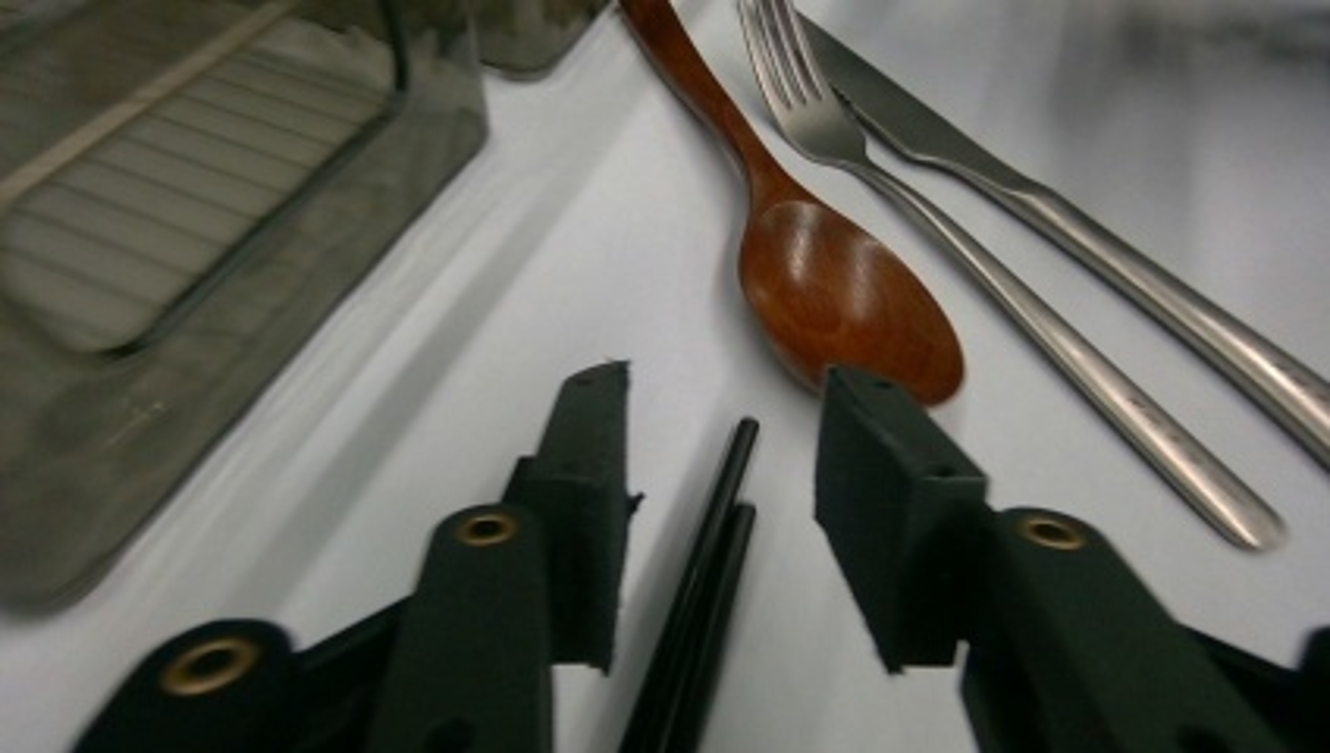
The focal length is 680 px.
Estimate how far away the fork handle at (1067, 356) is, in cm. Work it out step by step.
Physical span ≈ 13.0 cm
Edge pixels: (858, 163), (1273, 546)
Span in the image = sqrt((1273 - 858)^2 + (546 - 163)^2) = 565 px
Distance from the camera = focal length * physical span / span in the image = 680 * 13.0 / 565 = 15.6 cm
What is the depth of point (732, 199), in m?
0.185
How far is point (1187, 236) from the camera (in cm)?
19.0
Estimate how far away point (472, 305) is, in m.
0.159
